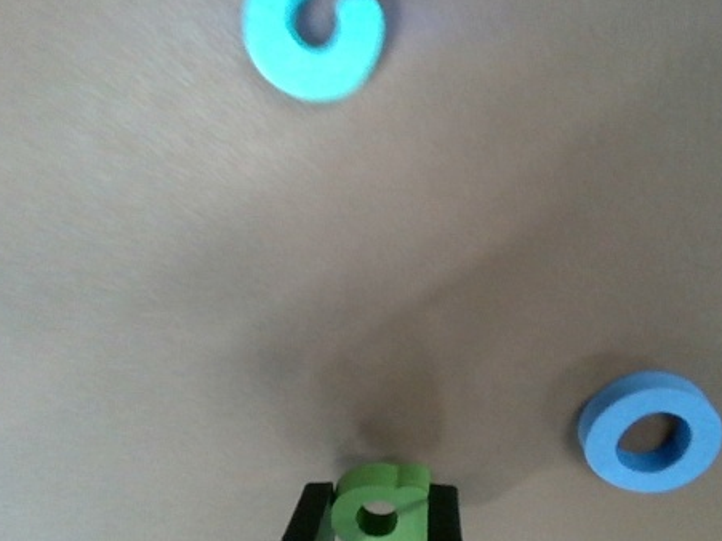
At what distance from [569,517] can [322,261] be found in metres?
0.097

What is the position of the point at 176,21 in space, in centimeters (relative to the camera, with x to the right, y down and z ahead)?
(-3.4, -4.6, 12.0)

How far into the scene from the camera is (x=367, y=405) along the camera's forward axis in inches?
5.97

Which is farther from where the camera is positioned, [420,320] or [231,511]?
[231,511]

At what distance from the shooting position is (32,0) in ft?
0.401

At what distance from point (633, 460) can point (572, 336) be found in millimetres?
39

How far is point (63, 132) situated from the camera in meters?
0.132

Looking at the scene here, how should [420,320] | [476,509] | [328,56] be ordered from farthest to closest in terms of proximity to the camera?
[476,509] → [420,320] → [328,56]

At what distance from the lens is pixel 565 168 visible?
0.402ft

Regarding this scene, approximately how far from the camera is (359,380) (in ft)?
0.488

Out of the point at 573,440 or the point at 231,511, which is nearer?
the point at 573,440

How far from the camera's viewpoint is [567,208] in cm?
12.6

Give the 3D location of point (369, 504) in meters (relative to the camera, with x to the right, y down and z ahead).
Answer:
(0.002, 0.062, 0.161)

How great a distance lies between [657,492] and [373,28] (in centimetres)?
13.3

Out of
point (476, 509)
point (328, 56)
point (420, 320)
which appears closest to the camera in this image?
point (328, 56)

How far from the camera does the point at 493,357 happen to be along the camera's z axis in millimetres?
142

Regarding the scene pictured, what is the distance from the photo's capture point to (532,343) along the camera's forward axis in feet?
0.458

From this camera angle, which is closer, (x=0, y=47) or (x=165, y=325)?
(x=0, y=47)

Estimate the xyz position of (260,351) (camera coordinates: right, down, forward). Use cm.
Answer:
(-2.4, 1.9, 14.8)

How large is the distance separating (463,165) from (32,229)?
94mm

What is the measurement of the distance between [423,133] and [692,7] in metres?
0.053

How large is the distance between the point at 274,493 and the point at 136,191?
0.086m

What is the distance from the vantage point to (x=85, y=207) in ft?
0.453
